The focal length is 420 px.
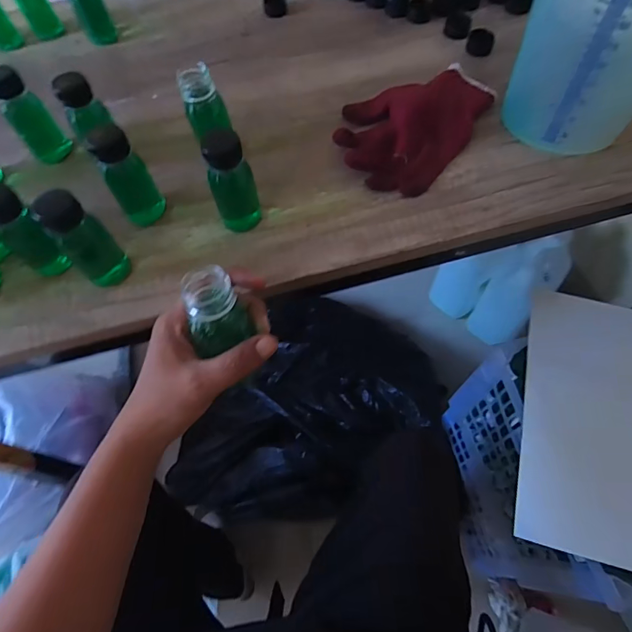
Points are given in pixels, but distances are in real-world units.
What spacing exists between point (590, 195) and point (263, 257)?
1.021 ft

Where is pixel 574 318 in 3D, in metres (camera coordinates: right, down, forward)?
(0.350, 0.003, 0.582)

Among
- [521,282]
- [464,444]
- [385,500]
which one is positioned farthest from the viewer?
[521,282]

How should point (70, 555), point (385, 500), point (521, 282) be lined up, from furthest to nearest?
point (521, 282) > point (385, 500) > point (70, 555)

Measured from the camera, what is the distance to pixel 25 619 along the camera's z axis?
255mm

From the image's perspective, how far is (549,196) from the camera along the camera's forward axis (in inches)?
15.85

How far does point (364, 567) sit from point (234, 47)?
2.152 ft

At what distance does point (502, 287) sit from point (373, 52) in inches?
23.75

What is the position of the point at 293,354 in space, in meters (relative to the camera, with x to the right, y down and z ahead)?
(-0.057, 0.095, 1.048)

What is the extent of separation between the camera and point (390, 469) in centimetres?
56.2

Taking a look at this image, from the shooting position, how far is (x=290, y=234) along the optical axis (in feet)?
1.33

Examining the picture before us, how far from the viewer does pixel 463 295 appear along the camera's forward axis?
1068mm

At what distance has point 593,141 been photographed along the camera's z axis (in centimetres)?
41.7

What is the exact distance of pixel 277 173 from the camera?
433 mm

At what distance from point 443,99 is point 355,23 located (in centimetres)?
20.9

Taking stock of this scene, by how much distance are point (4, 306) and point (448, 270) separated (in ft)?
3.02

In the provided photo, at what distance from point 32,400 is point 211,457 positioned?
37.9cm

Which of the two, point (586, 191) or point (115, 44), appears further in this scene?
point (115, 44)

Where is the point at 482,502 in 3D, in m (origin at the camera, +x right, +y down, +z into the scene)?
(0.311, 0.347, 0.805)

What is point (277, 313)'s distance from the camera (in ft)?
3.56

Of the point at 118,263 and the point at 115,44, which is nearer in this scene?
the point at 118,263

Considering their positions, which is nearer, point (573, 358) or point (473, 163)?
point (473, 163)

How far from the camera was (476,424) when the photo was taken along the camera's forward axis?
75.6cm
